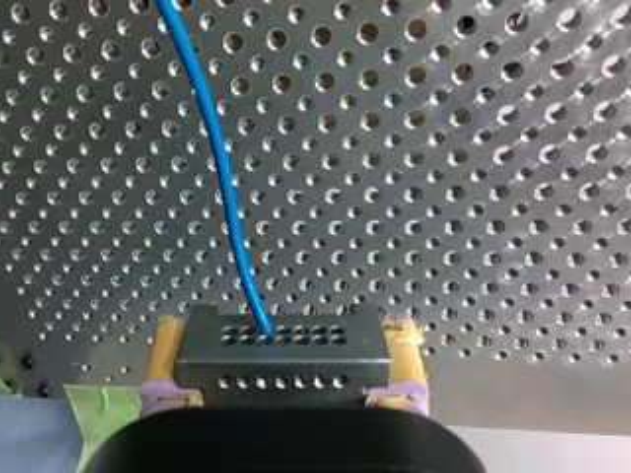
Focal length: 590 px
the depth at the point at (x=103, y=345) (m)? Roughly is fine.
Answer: Around 0.40 m.
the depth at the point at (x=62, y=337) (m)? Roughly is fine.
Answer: Looks like 0.40 m.
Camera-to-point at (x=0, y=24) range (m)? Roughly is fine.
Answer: The point at (x=0, y=24) sits about 0.28 m away.
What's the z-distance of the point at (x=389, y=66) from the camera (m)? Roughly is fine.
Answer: Close to 0.27 m.
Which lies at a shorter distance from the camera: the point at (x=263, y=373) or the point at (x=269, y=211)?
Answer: I'd say the point at (x=263, y=373).
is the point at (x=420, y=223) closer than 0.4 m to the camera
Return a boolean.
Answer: true
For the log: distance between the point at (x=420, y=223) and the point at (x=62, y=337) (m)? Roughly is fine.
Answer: Straight line: 0.26 m.
